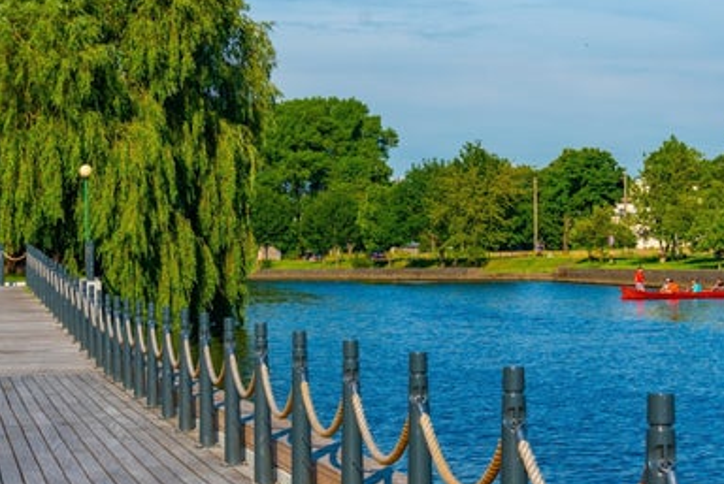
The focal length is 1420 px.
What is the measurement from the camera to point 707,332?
49325 mm

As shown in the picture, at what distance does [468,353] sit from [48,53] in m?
15.5

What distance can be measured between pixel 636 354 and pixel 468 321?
17.7 metres

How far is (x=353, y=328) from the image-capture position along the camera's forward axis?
54.1 meters

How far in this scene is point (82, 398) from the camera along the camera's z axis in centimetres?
1876

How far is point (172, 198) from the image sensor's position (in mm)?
35771

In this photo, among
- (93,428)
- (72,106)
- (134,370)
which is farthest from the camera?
(72,106)

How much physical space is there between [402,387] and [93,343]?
10.2 meters

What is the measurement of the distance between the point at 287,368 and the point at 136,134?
7051 mm

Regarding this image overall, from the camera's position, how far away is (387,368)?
37903 mm

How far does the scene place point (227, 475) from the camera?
12166mm

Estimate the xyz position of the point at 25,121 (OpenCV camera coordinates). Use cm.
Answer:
(-848, -305, 3624)

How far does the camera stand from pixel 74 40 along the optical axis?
34677 mm

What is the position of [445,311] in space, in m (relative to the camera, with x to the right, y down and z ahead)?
(3.85, 3.20, 65.20)

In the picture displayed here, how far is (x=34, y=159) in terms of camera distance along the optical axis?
3599 cm

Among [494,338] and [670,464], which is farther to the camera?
[494,338]

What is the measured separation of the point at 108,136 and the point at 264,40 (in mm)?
5855

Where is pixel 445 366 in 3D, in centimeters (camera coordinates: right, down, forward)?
(226, 335, 3831)

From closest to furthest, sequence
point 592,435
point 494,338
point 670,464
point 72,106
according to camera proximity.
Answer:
point 670,464 → point 592,435 → point 72,106 → point 494,338

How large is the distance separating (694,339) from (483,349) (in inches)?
295

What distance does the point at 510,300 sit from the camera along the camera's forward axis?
75.1m

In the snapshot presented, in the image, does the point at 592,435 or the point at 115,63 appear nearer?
the point at 592,435

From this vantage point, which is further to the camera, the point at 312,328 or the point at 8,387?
the point at 312,328
